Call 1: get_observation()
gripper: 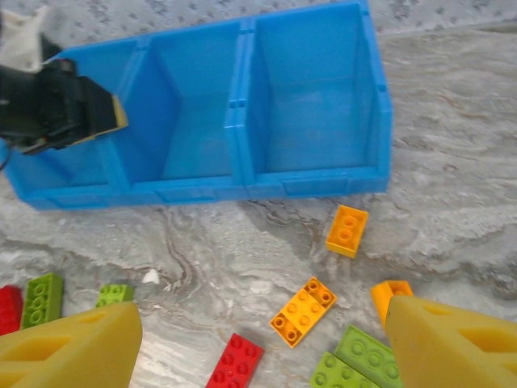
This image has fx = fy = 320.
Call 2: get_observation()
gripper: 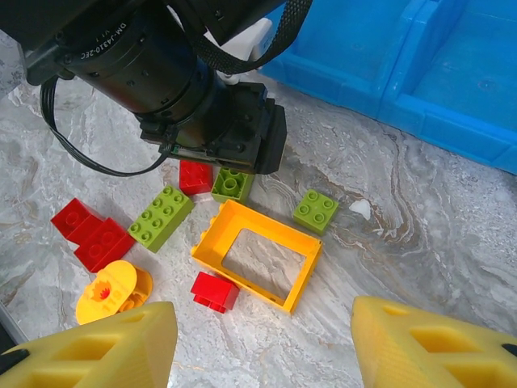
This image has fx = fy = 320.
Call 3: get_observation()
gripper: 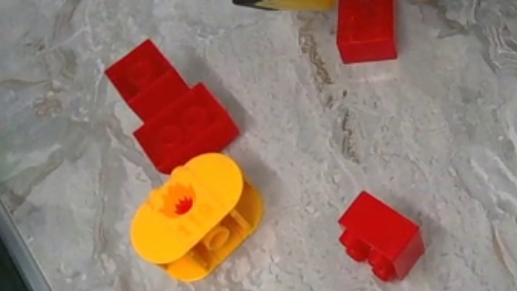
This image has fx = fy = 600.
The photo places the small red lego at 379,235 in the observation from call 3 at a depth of 25.9 centimeters.
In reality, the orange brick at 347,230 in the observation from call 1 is 3.2 centimeters wide.
